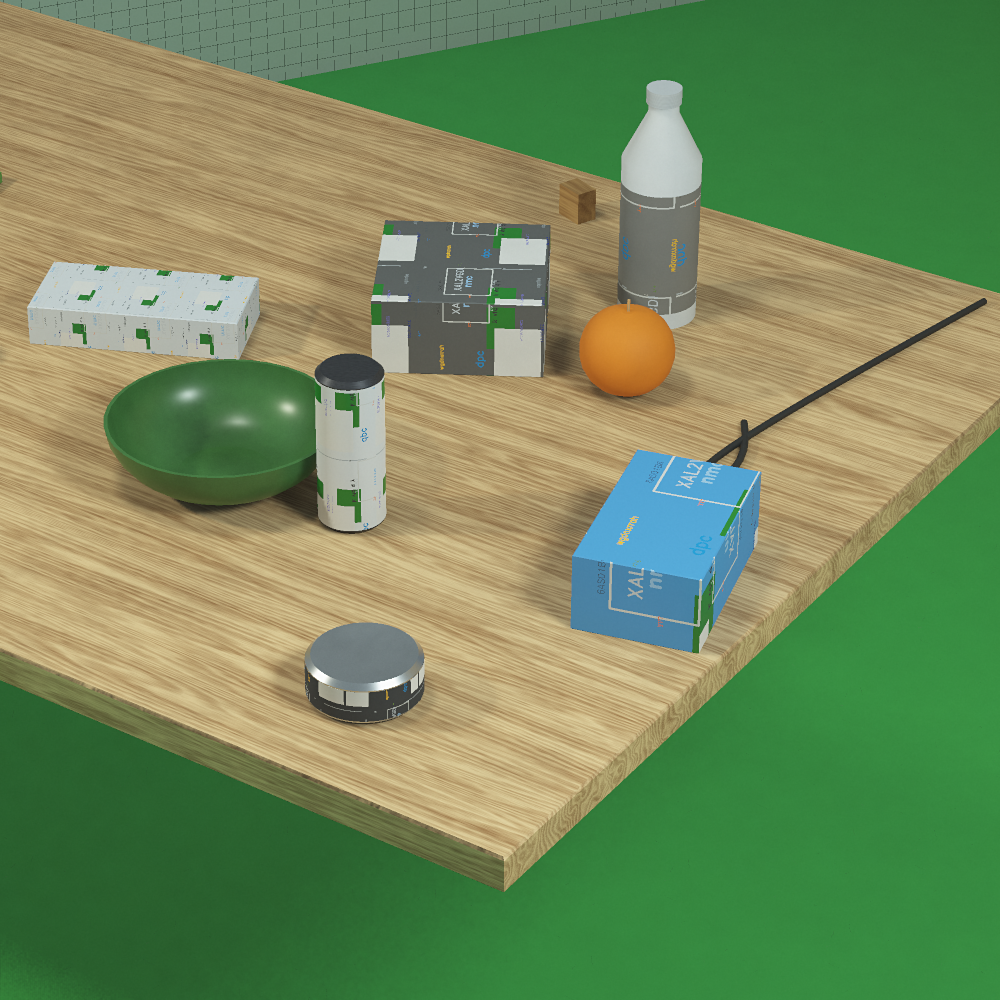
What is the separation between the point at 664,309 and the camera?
2.77 m

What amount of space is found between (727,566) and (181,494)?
425 millimetres

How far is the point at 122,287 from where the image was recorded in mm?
2760

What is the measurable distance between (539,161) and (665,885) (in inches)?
34.98

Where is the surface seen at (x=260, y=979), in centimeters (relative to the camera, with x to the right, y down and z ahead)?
(-25.1, 50.3, 339.0)

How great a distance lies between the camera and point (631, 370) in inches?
103.81

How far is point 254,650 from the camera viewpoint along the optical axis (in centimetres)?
235.6

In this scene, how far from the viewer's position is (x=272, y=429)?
102.57 inches

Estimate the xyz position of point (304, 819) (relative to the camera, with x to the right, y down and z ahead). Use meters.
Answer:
(-0.219, 0.358, 3.626)

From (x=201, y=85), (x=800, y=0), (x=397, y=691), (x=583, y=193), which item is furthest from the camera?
(x=800, y=0)

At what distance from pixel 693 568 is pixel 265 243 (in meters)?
0.73

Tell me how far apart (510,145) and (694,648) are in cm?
286.1

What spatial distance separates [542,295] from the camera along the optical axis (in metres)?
2.68

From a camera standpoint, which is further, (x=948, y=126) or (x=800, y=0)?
(x=800, y=0)

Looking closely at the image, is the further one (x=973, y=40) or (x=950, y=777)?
(x=973, y=40)

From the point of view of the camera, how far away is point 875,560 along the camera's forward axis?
13.439 feet

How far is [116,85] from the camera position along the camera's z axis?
3202 mm

